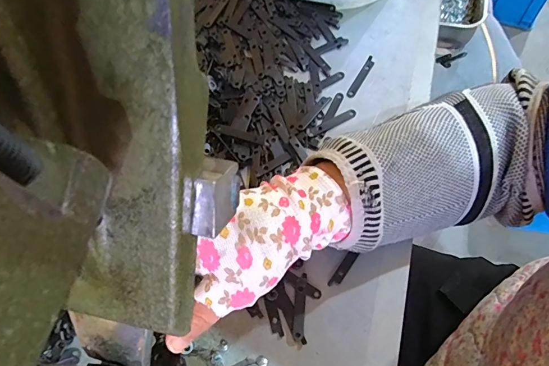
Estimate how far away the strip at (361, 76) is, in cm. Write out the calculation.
Endpoints: (372, 58), (348, 97)
Actual span ≈ 4.8 cm
Span in the image = √((372 - 348)² + (97 - 58)²) = 46 px
Focal length ≈ 380 px
Distance = focal length × actual span / span in the image = 380 × 4.8 / 46 = 39.7 cm
